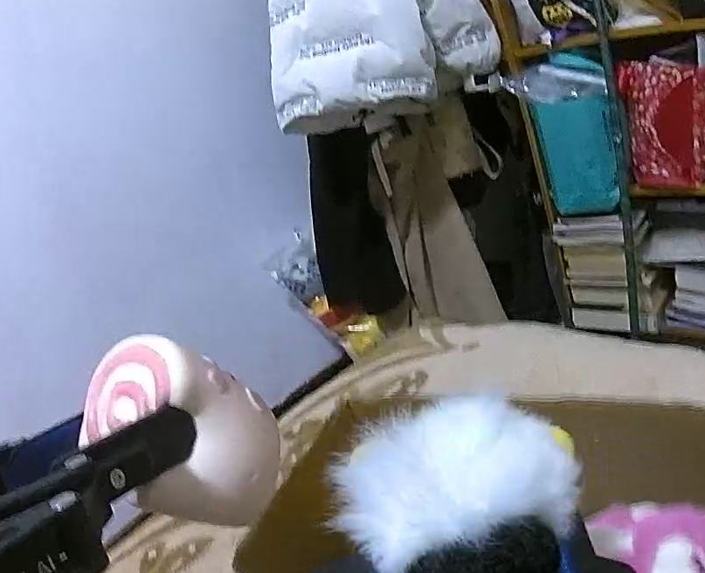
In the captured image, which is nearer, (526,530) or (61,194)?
(526,530)

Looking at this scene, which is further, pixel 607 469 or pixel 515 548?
pixel 607 469

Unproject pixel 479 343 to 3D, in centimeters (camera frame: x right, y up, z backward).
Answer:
(14.9, -6.7, -62.3)

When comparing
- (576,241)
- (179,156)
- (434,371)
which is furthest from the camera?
(179,156)

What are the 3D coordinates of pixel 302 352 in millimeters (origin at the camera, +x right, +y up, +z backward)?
(-139, -178, -1487)

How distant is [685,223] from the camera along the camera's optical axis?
96.9cm

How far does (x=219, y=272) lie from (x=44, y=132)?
587 millimetres

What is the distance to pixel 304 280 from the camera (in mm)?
1323

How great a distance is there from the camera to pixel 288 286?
1.334 meters

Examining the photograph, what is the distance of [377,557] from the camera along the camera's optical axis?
8.9 centimetres

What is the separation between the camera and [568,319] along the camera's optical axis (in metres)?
1.216

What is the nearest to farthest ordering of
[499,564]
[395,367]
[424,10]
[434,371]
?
[499,564], [434,371], [395,367], [424,10]

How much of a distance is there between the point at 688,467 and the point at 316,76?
85.5 centimetres

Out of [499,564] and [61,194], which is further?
[61,194]

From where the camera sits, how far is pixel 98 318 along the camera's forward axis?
119.1 cm

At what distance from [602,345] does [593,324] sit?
67.5 cm

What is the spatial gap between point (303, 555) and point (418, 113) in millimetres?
1028

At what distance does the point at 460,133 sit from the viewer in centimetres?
118.1

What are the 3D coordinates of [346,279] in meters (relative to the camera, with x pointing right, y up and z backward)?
(-0.014, 0.017, -1.257)

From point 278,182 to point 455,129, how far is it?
48.9cm

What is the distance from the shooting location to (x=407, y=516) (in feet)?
0.292

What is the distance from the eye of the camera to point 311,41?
0.917 meters

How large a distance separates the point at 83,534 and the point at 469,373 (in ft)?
1.660
